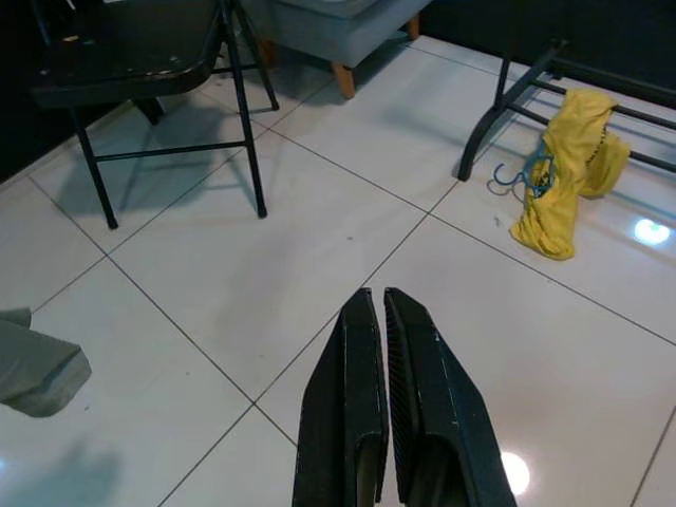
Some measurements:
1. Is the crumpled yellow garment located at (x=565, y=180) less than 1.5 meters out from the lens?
yes
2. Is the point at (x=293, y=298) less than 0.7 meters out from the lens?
no
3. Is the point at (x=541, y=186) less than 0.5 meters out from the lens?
no
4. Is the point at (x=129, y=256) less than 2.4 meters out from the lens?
yes
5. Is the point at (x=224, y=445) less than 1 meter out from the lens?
yes
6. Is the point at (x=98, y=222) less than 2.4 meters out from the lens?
yes
